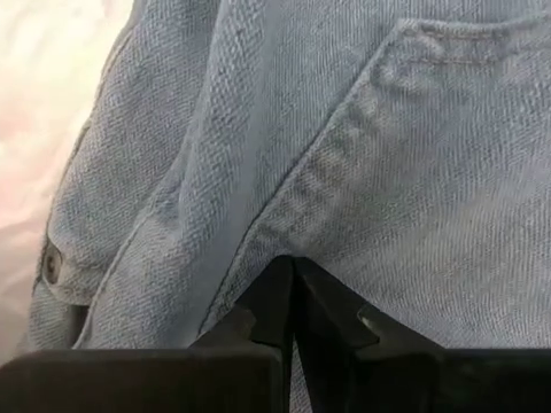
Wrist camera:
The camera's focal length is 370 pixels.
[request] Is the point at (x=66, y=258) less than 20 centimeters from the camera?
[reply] yes
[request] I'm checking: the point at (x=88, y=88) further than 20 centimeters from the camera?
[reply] no
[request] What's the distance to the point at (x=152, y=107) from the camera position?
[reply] 9.4 centimeters
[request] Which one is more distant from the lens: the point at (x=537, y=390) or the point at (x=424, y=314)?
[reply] the point at (x=424, y=314)
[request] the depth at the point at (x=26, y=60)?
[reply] 10.6 centimeters
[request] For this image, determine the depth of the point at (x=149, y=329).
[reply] 9.1 centimeters
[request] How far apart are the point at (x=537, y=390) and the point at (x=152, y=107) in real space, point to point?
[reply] 9.1 centimeters
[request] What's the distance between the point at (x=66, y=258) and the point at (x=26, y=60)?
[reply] 6.1 centimeters
